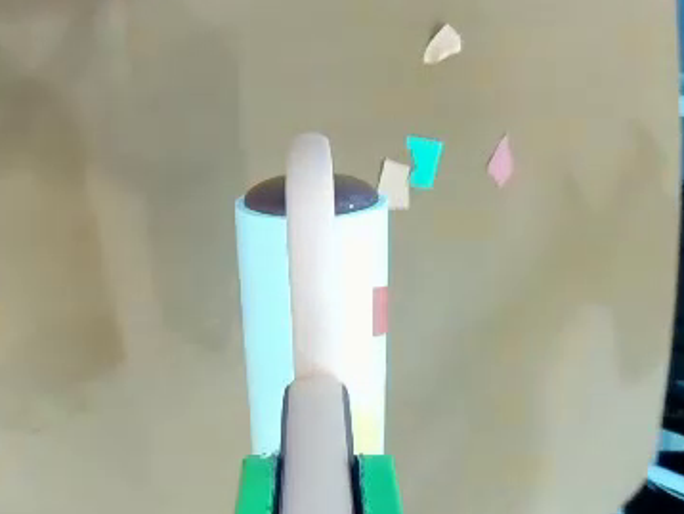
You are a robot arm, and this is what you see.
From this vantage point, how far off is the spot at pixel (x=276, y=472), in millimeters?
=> 136 millimeters
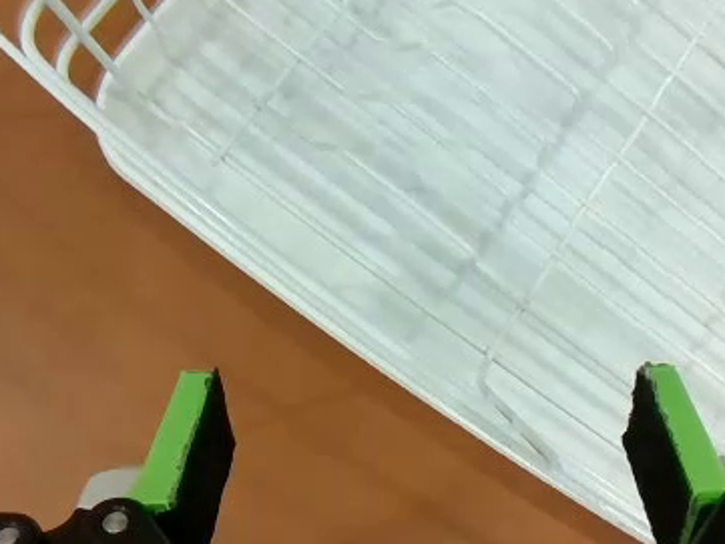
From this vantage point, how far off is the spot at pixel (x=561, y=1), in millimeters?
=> 305 millimeters
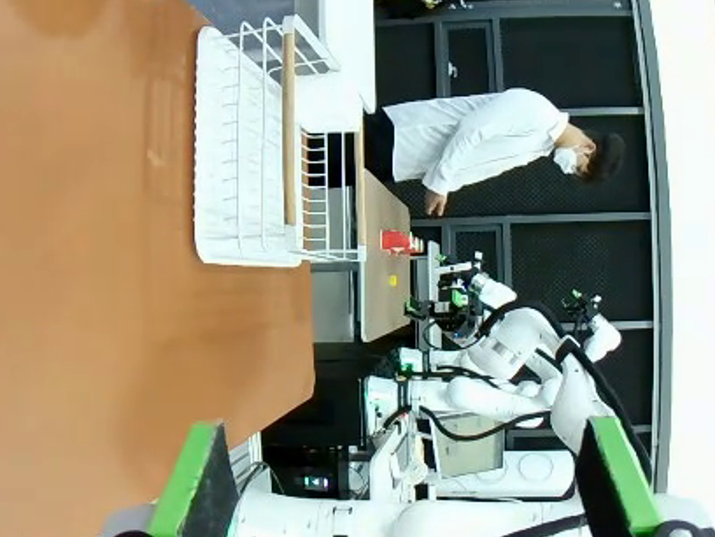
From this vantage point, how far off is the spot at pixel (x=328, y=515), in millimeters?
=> 1017 millimeters
